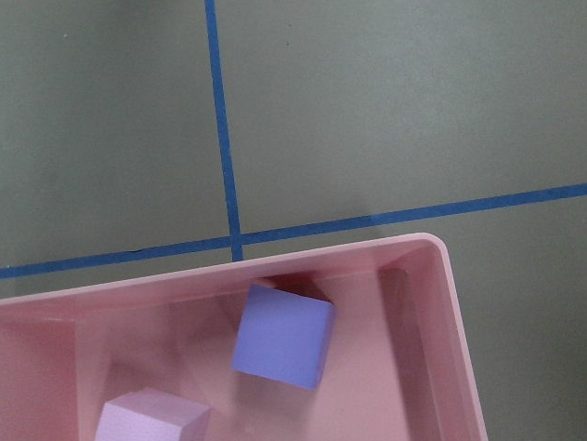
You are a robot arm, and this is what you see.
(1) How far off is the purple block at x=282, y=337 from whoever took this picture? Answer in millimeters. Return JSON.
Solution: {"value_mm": 304}
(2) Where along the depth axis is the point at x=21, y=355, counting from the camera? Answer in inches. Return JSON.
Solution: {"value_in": 12.9}
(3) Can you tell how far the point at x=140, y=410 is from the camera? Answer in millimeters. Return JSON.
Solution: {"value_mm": 312}
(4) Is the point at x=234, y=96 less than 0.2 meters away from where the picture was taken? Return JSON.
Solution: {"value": false}
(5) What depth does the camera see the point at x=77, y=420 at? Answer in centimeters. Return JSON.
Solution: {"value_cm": 37.4}
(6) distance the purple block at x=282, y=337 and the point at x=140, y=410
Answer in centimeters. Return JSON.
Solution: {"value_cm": 11.8}
